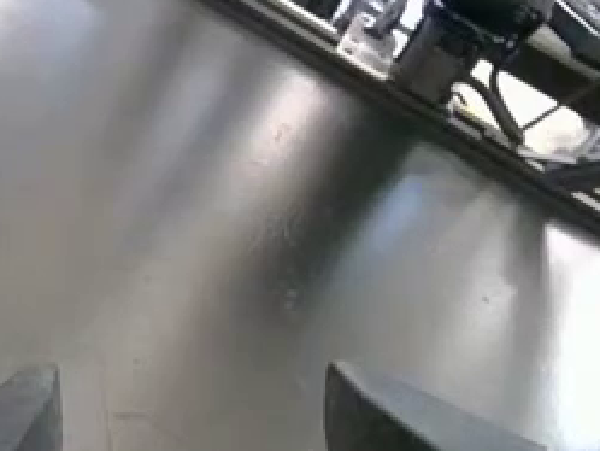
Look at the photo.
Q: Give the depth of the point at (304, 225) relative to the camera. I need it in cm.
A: 44.5cm.
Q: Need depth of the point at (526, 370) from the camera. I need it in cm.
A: 45.0cm.
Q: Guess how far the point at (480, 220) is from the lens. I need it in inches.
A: 23.6in.
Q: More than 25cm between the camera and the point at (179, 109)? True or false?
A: True.
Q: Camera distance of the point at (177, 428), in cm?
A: 26.9cm.
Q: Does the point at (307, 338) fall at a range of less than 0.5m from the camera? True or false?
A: True.
